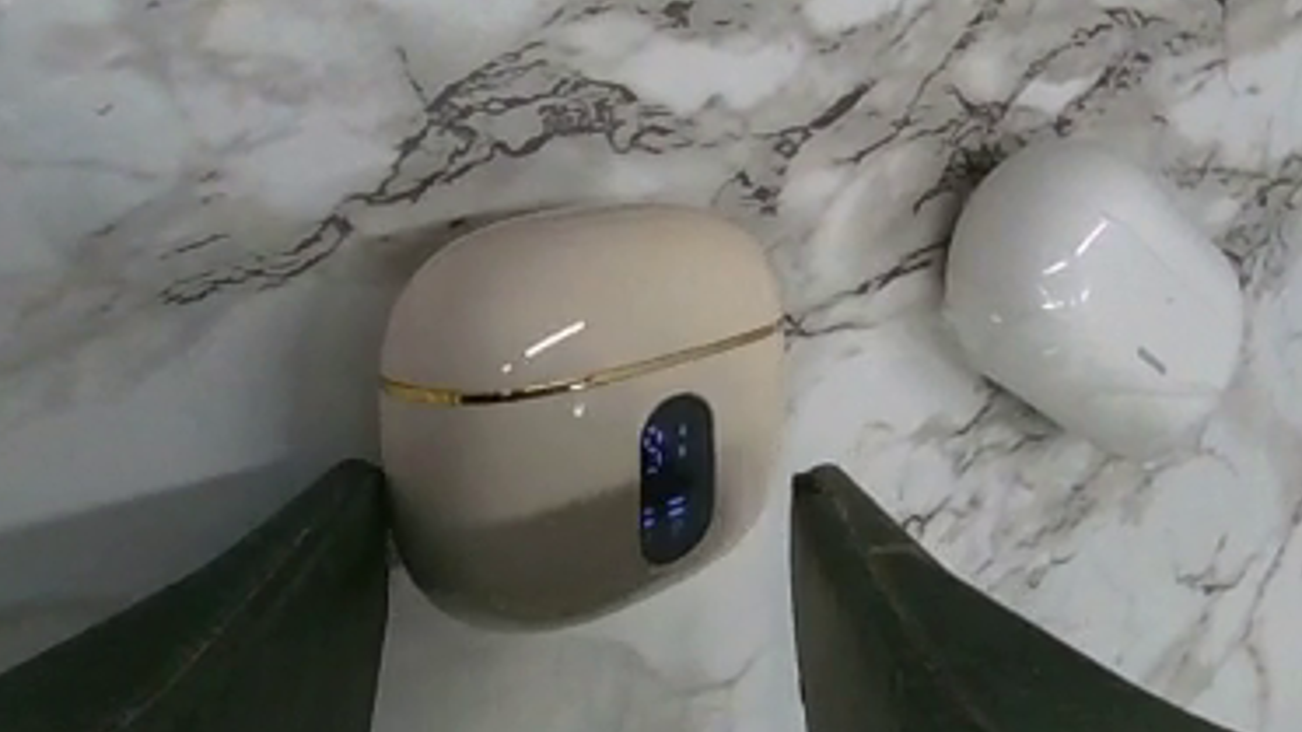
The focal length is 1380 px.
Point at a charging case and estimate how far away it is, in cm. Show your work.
Position in the image: (579, 358)
Endpoints: (582, 211), (582, 618)
Apparent size = 618 - 211 = 407 px
Physical size ~ 4.4 cm
Distance = focal length * physical size / apparent size = 1380 * 4.4 / 407 = 14.9 cm
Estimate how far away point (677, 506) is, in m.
0.148
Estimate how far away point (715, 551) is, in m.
0.156
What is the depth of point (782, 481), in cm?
19.7
